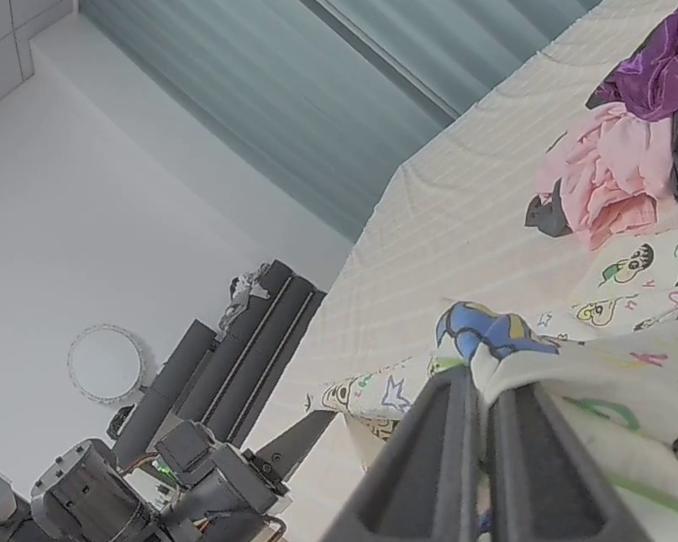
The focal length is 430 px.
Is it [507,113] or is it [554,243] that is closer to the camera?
[554,243]

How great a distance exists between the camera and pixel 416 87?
1.91 m

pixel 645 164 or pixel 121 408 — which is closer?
pixel 645 164

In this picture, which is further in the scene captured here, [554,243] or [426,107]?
[426,107]

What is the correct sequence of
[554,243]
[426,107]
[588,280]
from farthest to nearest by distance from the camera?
[426,107] > [554,243] > [588,280]

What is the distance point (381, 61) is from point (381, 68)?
35 millimetres

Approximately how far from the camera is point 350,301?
136.5 centimetres

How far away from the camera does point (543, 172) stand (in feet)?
2.04

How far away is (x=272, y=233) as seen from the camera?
3174 mm

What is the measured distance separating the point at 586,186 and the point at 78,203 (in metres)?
3.39

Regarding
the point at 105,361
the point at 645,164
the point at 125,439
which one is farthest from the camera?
the point at 105,361

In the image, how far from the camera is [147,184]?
3.24 metres

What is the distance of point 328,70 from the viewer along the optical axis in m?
2.08

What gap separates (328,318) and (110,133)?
2453 millimetres

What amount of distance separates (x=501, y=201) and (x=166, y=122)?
2.86m

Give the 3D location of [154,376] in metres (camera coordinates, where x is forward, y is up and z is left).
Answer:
(3.001, -0.724, 1.238)

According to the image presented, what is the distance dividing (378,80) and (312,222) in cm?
149.4

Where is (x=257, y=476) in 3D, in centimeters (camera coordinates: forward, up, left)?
(29.5, -13.5, 5.7)

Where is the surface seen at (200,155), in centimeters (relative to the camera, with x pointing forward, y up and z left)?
(308.9, 77.5, 101.4)

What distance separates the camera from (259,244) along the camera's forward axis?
3.12 metres

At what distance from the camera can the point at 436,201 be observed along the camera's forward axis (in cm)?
119.6

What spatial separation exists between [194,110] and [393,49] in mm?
1822

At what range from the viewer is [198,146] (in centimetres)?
308.8
